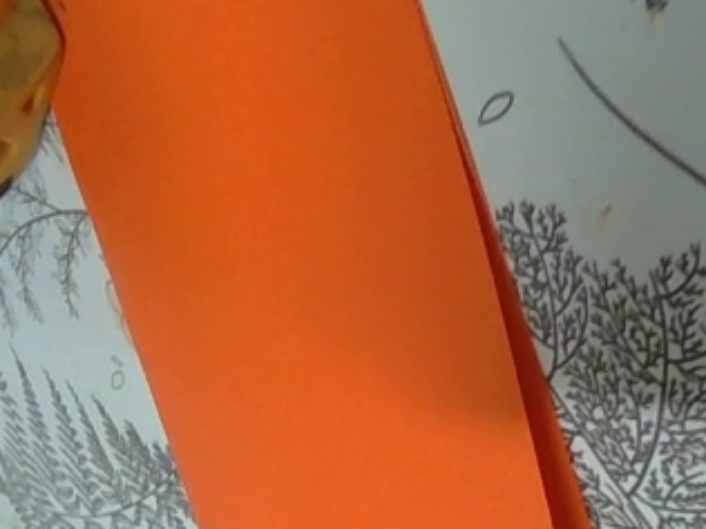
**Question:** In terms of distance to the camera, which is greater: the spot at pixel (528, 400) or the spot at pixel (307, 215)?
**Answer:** the spot at pixel (307, 215)

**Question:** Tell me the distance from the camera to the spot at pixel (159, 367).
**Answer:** 18.1 cm

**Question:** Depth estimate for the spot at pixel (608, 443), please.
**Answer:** 9.9 cm

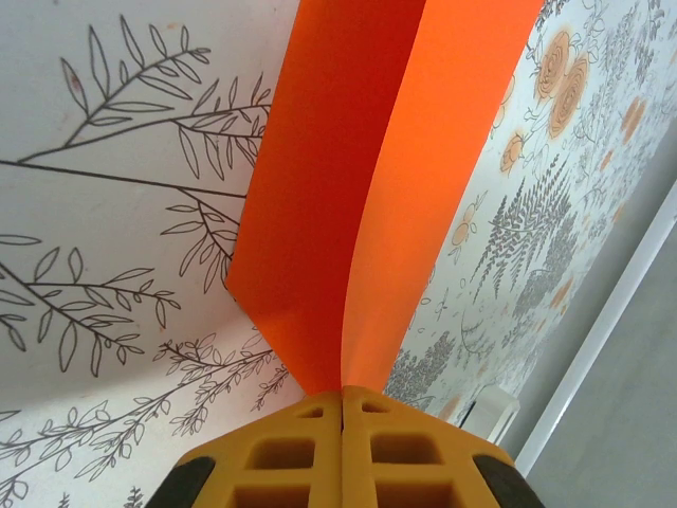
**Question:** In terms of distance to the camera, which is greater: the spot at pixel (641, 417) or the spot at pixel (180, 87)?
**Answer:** the spot at pixel (641, 417)

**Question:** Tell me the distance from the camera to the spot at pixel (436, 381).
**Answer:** 26.3 cm

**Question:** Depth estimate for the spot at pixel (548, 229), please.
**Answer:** 30.4 cm

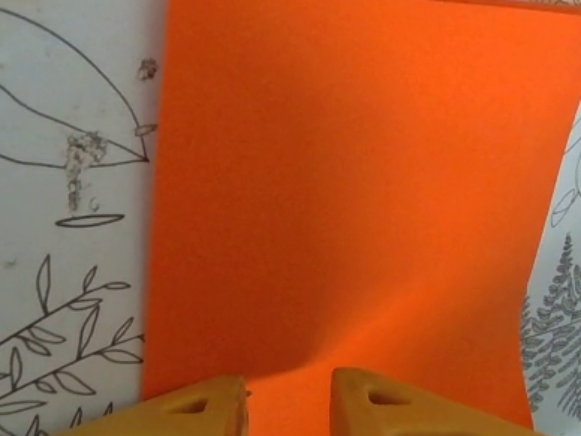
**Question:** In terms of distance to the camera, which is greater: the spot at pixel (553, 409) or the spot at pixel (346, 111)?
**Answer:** the spot at pixel (553, 409)

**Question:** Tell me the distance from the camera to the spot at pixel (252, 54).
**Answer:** 7.1 cm

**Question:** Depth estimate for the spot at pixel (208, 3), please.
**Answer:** 6.6 cm

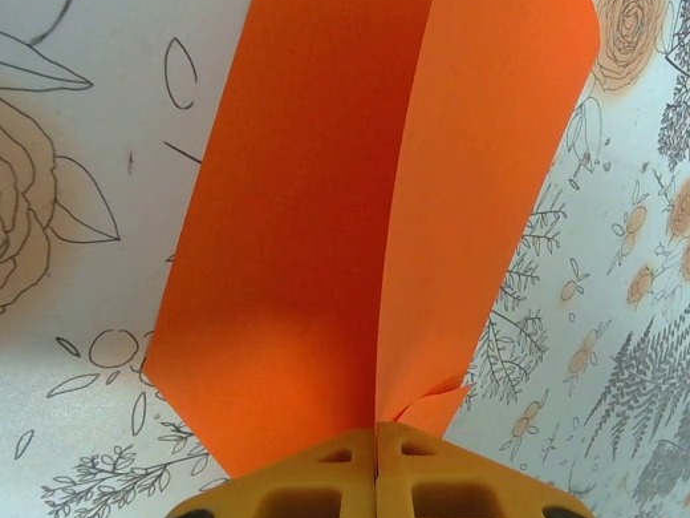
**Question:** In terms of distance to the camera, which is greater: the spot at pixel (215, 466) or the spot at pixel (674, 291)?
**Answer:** the spot at pixel (674, 291)

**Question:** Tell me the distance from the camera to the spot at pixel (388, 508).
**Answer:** 6.3 cm

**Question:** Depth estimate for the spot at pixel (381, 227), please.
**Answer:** 11.0 cm

